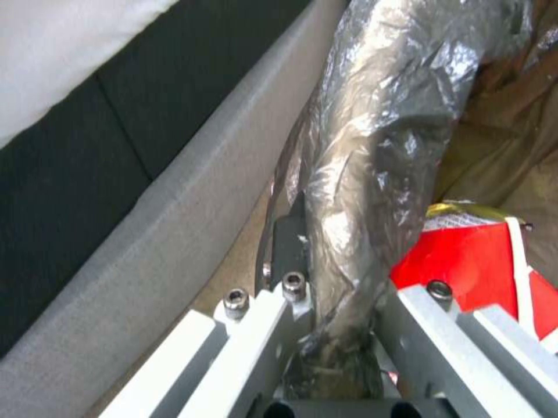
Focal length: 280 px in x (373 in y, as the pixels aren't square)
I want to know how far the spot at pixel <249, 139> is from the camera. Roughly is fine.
48 cm

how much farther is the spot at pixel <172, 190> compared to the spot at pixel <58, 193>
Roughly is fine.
10 cm

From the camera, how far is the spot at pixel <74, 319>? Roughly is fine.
32 cm

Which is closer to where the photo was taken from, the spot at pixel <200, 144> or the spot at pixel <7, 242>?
The spot at pixel <7, 242>

